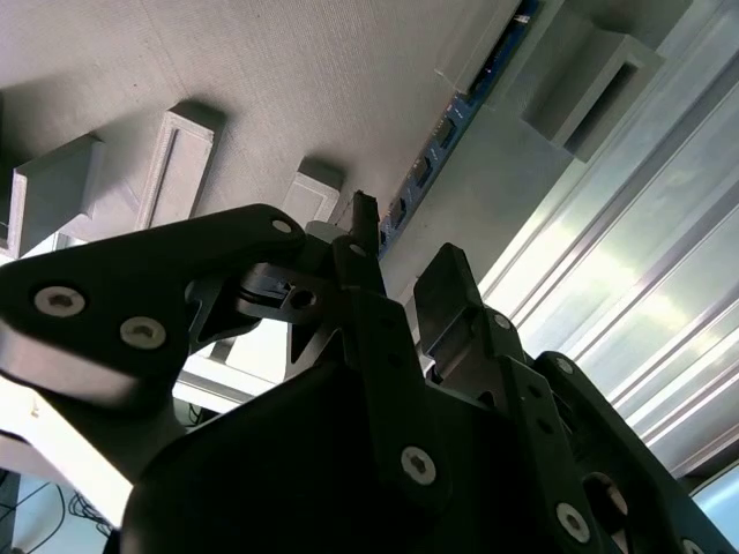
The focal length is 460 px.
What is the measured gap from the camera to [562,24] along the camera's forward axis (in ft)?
0.473

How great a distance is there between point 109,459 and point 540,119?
15.2cm

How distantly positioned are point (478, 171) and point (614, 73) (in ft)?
0.177

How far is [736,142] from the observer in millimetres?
170

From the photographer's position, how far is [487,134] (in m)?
0.163

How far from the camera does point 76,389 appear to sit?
6.4 centimetres

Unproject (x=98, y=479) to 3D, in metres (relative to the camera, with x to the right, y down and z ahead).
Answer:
(-0.037, 0.028, 0.062)

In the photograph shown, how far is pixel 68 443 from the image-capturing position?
0.064 metres

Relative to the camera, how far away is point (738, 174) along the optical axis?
0.177m

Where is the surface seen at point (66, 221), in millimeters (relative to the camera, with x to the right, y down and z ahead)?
(-113, -20, 170)

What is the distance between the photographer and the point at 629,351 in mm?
225

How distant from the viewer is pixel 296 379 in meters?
0.081

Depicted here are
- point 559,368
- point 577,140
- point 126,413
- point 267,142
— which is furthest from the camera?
point 267,142

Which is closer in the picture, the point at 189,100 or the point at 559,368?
the point at 559,368

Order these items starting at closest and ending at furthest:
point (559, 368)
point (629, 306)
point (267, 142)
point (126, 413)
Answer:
point (126, 413) < point (559, 368) < point (267, 142) < point (629, 306)

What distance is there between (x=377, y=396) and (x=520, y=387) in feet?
0.120

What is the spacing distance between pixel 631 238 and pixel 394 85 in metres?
0.119

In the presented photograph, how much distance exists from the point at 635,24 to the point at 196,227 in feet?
0.488

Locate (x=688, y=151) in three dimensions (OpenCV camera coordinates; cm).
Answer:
(12.2, -4.6, 17.2)

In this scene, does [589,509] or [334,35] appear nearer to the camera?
[589,509]

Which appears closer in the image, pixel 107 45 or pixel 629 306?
pixel 107 45

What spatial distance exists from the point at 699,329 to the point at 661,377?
0.033m

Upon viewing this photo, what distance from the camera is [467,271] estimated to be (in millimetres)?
145
